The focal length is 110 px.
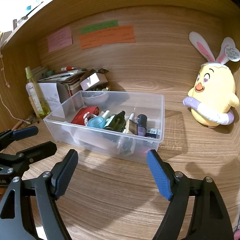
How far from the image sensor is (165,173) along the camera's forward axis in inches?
2.91

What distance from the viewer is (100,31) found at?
304mm

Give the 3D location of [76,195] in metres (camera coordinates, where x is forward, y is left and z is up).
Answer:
(0.158, 0.075, -0.133)

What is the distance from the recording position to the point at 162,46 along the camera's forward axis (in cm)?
29.0

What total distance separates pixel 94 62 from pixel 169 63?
26.7cm

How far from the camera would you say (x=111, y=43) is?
326mm

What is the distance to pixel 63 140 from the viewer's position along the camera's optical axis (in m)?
0.261

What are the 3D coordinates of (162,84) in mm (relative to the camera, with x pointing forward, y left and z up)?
(365, -149, 125)

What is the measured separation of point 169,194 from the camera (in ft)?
0.193

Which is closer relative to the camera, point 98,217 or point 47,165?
point 98,217

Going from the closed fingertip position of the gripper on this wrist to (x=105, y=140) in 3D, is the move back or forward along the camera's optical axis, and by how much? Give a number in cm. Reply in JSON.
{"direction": "forward", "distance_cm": 7.0}

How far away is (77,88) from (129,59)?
0.679ft

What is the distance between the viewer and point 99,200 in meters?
0.151

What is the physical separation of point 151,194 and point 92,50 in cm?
45.5

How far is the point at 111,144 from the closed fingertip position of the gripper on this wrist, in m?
0.069

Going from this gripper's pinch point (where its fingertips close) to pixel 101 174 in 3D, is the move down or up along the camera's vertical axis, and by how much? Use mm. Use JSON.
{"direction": "down", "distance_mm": 63}

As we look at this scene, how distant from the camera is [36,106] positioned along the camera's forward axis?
1.130ft

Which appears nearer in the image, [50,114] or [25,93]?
[50,114]

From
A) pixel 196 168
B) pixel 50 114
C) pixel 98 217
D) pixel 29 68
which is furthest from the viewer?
pixel 29 68

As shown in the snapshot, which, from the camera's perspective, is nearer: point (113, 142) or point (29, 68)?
point (113, 142)

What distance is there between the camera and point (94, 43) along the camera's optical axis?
1.111 ft

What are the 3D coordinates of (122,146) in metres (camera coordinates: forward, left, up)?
(0.193, -0.004, -0.046)

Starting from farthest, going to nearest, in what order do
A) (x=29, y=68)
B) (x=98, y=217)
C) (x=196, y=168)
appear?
(x=29, y=68) → (x=196, y=168) → (x=98, y=217)

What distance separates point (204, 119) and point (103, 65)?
36.8cm

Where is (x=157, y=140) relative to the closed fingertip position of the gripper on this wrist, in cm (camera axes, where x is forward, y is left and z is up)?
(2.7, -6.3, 1.0)

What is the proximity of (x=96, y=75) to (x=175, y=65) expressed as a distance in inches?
10.33

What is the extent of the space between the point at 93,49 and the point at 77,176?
1.320 ft
